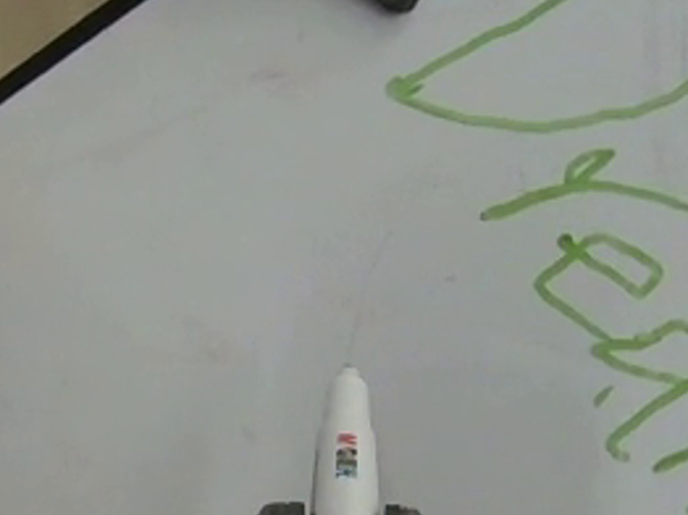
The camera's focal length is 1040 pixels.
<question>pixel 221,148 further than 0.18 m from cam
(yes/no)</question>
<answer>yes</answer>
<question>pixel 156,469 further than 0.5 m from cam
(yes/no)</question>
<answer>no</answer>
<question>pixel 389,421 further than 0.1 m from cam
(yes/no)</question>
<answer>yes</answer>
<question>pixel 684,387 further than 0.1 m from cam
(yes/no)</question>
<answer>yes</answer>
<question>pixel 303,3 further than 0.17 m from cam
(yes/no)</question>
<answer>yes</answer>
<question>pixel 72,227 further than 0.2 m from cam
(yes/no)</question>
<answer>yes</answer>
